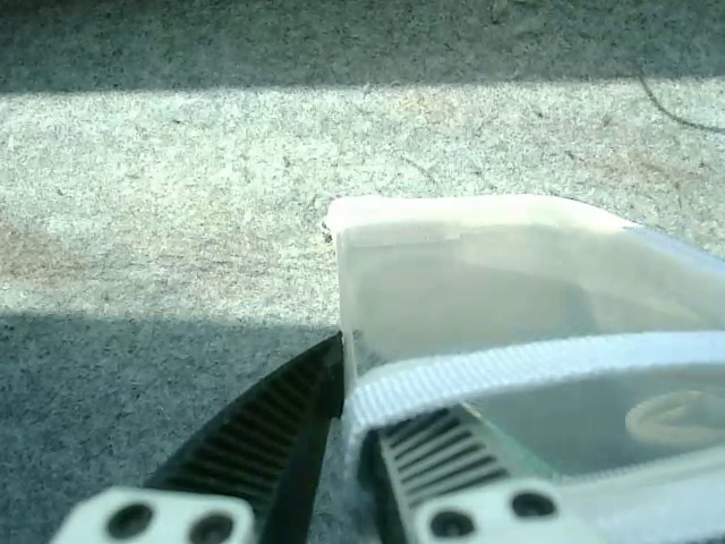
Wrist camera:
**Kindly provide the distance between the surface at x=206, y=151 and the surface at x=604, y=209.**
9.1 inches

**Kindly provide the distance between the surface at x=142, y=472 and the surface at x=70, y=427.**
1.8 inches

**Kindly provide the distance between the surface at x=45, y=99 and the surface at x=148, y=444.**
8.5 inches

